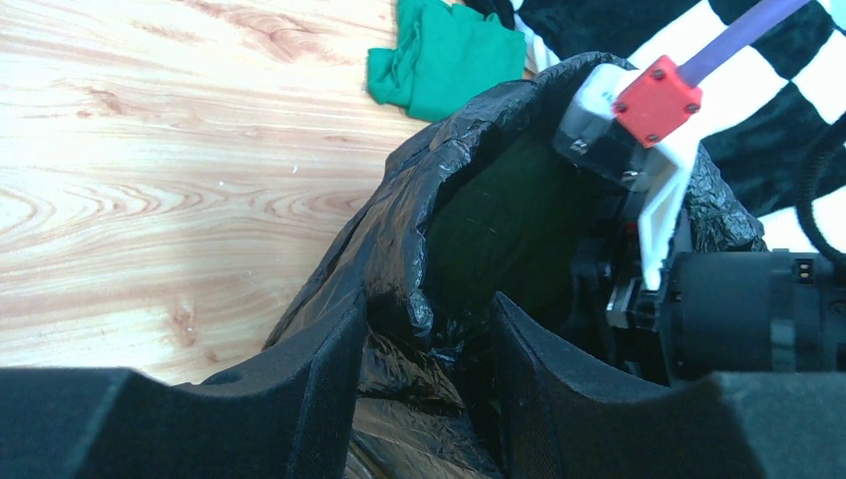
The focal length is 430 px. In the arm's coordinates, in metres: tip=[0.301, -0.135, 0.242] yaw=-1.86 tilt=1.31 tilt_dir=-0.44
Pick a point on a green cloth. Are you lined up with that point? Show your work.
Green cloth: pixel (459, 54)
Where the gripper would land if lowered vertically: (279, 363)
Error right in the picture ≈ 0.136 m
Error up in the picture ≈ 0.350 m
Picture right, in the arm's axes = (cos(yaw), sin(yaw)) = (cos(-1.86), sin(-1.86)) = (-0.285, -0.958)
Picture up, in the arm's axes = (-sin(yaw), cos(yaw)) = (0.958, -0.285)
Move = error right * picture right + error up * picture up = 0.136 * (-0.285, -0.958) + 0.350 * (0.958, -0.285) = (0.297, -0.230) m
Target = tip + move = (0.301, -0.135) + (0.297, -0.230) = (0.598, -0.365) m
Length of the move = sqrt(0.297^2 + (-0.230)^2) = 0.376 m
Lined up (within 0.02 m)? 0.376 >= 0.02, so no
